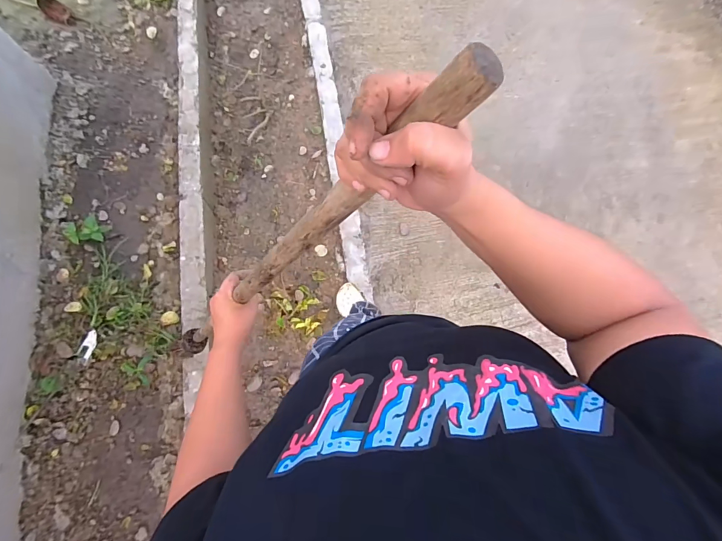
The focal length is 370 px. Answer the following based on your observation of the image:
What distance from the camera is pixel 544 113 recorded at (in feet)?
6.933

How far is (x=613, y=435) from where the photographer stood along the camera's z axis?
23.2cm

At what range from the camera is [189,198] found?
142.6 centimetres

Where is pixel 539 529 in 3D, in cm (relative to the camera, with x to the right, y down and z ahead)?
(8.9, 13.0, 18.7)

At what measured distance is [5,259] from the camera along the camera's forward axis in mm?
1143

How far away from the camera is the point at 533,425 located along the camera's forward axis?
23.9 cm

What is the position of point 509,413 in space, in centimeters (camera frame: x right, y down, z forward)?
(10.1, 9.8, 25.4)

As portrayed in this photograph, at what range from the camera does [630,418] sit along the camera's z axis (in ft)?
0.797

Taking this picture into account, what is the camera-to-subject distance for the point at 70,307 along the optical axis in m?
1.256

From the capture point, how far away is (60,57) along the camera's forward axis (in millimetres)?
1621

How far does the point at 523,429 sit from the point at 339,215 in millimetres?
206

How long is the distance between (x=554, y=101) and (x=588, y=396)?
2284 millimetres

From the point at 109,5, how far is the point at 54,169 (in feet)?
3.147

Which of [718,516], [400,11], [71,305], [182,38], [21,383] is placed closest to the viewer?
[718,516]

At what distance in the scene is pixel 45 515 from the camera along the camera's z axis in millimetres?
1077

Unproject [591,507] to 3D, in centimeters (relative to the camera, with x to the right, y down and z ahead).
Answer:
(11.7, 12.1, 19.0)

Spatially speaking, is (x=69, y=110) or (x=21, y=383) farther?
(x=69, y=110)

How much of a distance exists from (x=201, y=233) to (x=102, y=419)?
2.310ft

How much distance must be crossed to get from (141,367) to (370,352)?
1223 mm

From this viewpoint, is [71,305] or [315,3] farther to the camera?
[315,3]

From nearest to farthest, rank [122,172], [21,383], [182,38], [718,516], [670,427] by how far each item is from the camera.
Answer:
[718,516], [670,427], [21,383], [122,172], [182,38]

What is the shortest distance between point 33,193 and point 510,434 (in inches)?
69.64

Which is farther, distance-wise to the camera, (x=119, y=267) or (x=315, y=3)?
(x=315, y=3)
